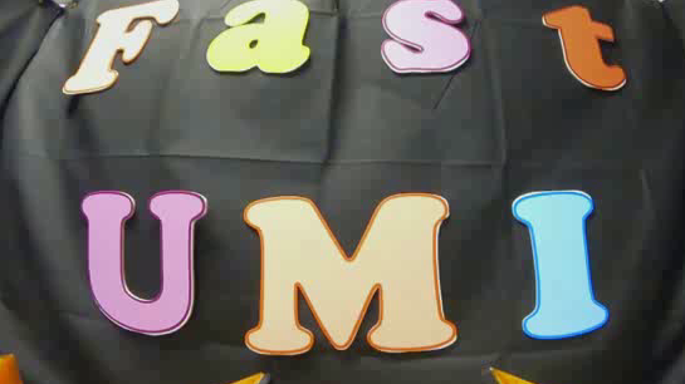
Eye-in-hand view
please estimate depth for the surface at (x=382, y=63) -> Roughly 0.818 meters
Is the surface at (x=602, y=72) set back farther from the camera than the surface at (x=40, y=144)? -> Yes
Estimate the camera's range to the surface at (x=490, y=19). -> Roughly 0.865 meters
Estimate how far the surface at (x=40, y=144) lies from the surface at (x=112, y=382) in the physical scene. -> Roughly 0.563 meters
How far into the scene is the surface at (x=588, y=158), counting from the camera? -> Roughly 0.690 meters
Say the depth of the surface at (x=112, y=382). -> Roughly 0.615 meters
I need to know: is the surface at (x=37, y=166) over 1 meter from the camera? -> No
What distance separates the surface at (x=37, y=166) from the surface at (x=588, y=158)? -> Roughly 1.123 meters
